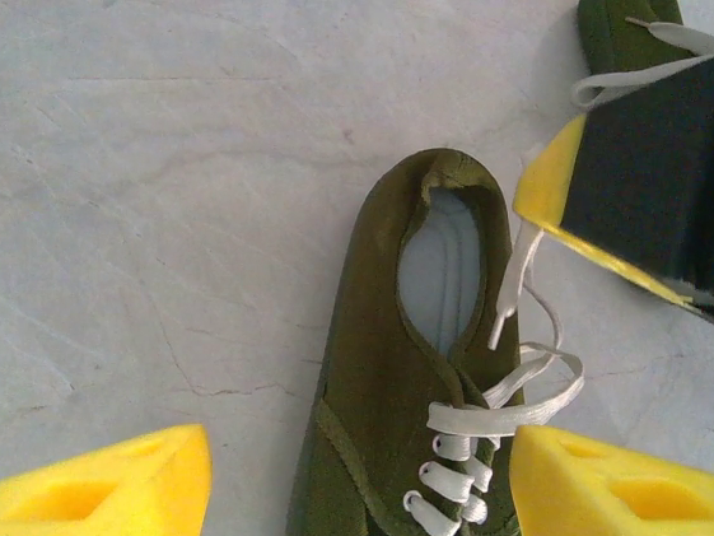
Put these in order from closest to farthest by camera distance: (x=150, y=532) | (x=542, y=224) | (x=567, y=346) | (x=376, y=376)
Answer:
(x=150, y=532)
(x=542, y=224)
(x=376, y=376)
(x=567, y=346)

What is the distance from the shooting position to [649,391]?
301mm

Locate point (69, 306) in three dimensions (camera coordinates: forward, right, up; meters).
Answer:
(0.206, -0.119, -0.016)

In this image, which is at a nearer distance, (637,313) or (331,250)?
(331,250)

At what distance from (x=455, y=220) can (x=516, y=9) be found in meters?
0.215

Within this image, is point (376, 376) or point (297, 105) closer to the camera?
point (376, 376)

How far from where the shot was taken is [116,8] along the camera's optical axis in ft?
0.837

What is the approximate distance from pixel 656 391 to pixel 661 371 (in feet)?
0.048

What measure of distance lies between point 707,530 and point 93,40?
293 millimetres

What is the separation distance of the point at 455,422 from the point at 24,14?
0.883 feet

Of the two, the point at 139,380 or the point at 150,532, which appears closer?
the point at 150,532

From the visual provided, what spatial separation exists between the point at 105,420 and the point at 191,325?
5.0cm

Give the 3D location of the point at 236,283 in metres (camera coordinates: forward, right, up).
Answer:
(0.234, -0.056, -0.007)

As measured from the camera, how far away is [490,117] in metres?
0.324

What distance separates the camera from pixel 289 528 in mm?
191

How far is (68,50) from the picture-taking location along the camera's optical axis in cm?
24.0

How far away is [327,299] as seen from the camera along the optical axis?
247 mm

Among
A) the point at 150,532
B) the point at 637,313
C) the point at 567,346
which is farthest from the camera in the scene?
the point at 637,313

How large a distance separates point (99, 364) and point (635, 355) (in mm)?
296

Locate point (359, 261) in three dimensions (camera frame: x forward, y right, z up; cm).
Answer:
(21.5, 0.1, 0.3)

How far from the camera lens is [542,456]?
0.261 ft

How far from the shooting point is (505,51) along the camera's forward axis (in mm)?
350

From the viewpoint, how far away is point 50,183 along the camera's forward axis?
0.218m
